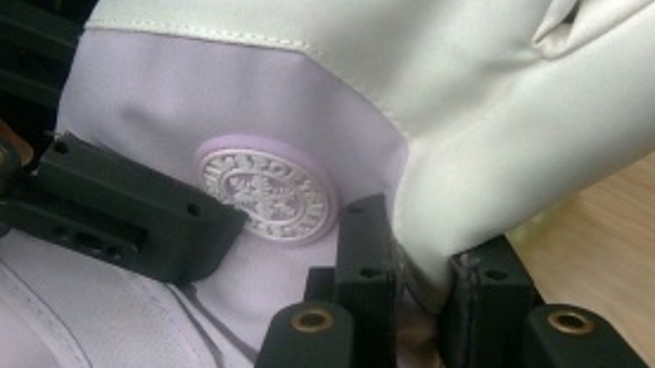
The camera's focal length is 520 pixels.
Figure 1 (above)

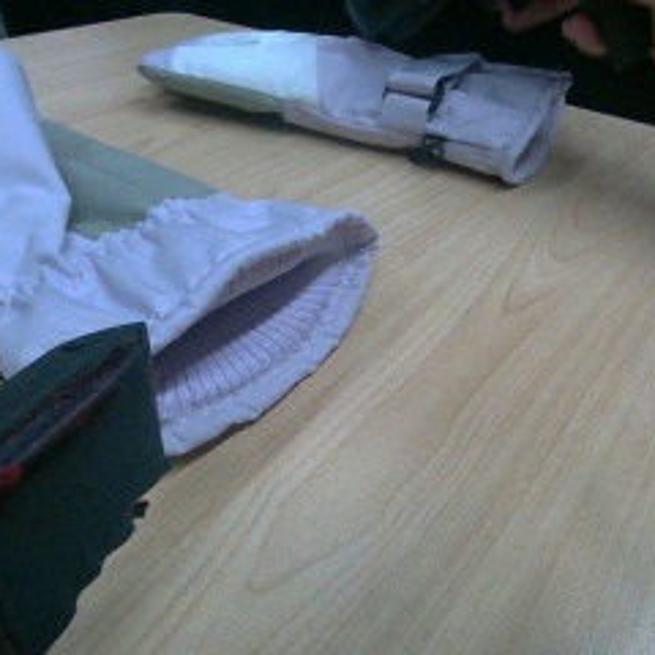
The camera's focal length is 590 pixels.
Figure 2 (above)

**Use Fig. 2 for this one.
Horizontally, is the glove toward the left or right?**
Right.

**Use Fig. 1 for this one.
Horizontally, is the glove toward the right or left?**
Right.

